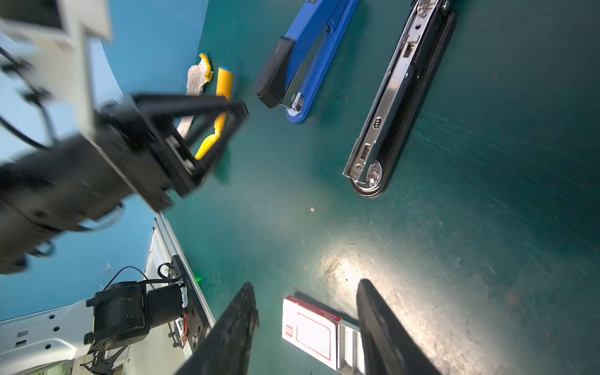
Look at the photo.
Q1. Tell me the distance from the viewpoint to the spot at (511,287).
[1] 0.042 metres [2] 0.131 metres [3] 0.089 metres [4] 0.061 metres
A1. [2]

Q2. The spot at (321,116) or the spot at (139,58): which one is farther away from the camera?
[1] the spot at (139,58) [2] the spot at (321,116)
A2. [1]

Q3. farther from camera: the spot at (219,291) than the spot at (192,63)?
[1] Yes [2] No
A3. [2]

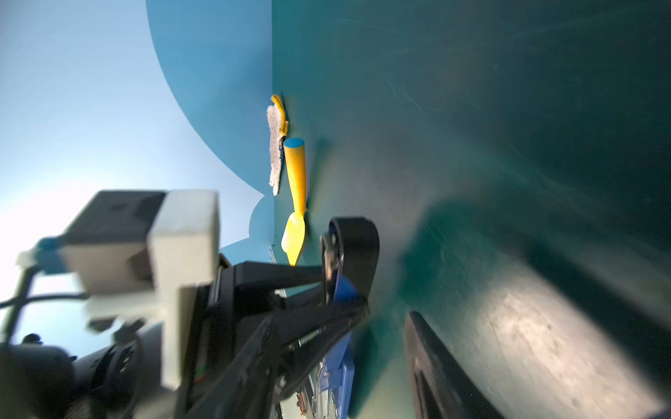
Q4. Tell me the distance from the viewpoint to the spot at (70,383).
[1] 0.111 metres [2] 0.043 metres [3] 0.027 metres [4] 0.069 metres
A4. [1]

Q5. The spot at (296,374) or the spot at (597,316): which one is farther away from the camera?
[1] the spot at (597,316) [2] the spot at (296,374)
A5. [2]

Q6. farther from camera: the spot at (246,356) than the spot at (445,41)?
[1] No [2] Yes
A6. [1]

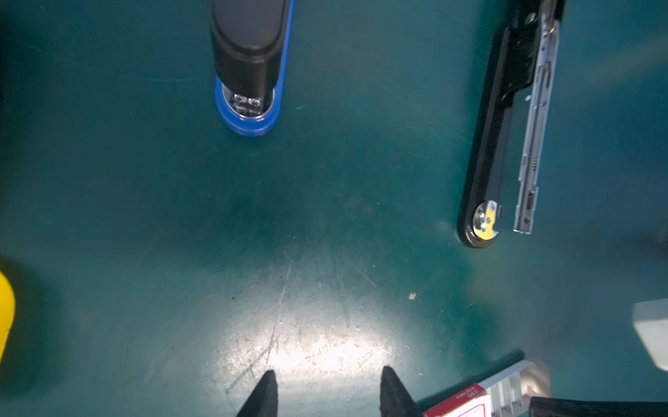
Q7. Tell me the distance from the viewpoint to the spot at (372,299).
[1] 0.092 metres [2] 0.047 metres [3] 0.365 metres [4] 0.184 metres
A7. [4]

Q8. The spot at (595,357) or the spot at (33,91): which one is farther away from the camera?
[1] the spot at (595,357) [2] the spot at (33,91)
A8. [1]

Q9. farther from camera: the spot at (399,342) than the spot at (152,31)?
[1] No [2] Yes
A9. [2]

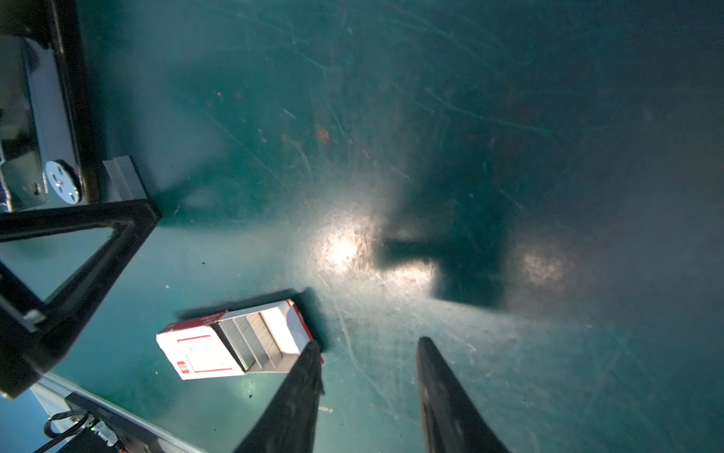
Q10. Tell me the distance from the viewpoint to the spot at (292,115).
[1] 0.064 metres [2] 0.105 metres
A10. [2]

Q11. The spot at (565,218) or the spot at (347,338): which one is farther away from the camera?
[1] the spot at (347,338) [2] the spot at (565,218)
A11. [1]

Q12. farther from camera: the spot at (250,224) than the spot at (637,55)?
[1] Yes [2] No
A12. [1]

